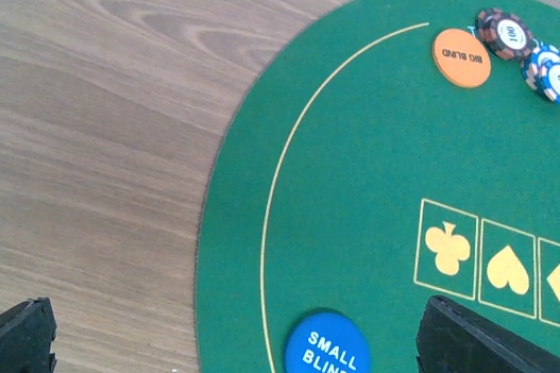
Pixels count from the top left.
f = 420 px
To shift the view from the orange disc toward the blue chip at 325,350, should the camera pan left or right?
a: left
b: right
a: left
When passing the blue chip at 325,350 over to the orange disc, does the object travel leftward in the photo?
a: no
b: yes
a: no
